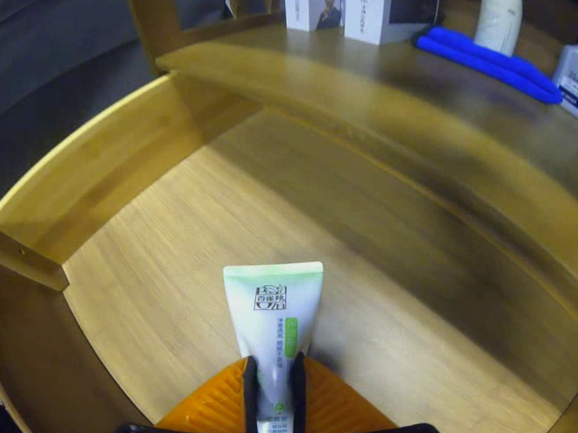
[INFO] far object the countertop at <416, 122> vs point <455, 381>: point <455, 381>
[INFO] point <381, 307> ↔ the countertop at <416, 122> distance: 14cm
[INFO] more distant: point <511, 198> or the white-and-green tube at <274, 315>: the white-and-green tube at <274, 315>
[INFO] point <381, 307> observed depth: 18cm
[INFO] point <476, 87> camera distance: 15cm
